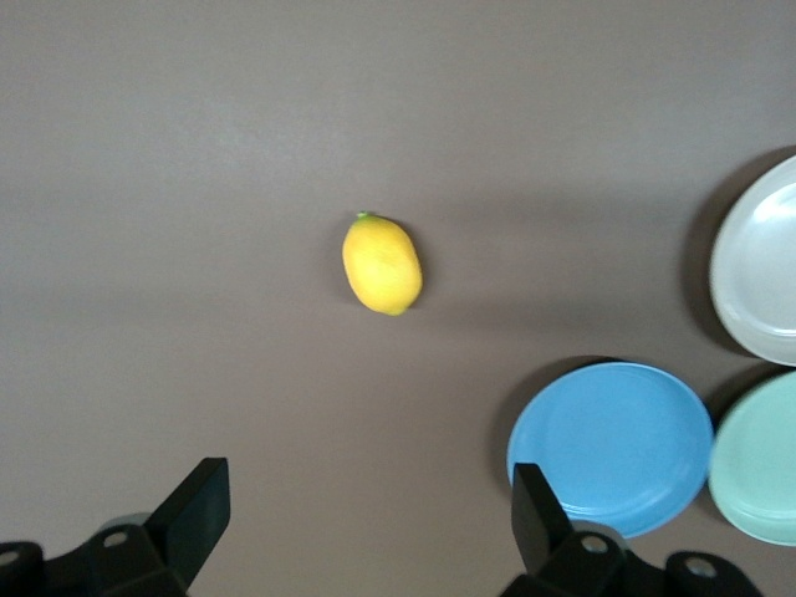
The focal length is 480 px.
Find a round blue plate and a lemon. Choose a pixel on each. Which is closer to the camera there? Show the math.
Round blue plate: at (617, 434), depth: about 48.6 cm
Lemon: at (379, 255), depth: about 40.1 cm
Comparison: 40.1 < 48.6
Closer: lemon
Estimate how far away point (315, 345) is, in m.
0.479
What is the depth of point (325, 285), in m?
0.463
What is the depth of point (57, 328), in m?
0.484
